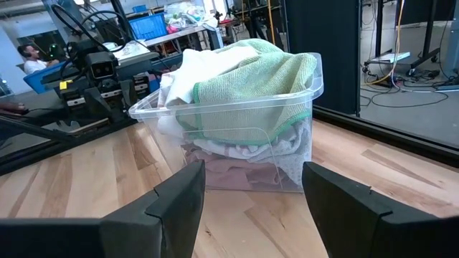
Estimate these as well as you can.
Q1. My fingers vs the towel at (273, 74): how far apart, left to right in cm? Format: JSON Count right as positive.
A1. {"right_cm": 4.1}

Q2. The towel at (273, 74) relative to the end effector axis, up/down, as seen from the wrist camera in cm? Format: JSON Count down as positive.
A2. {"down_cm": -1.9}

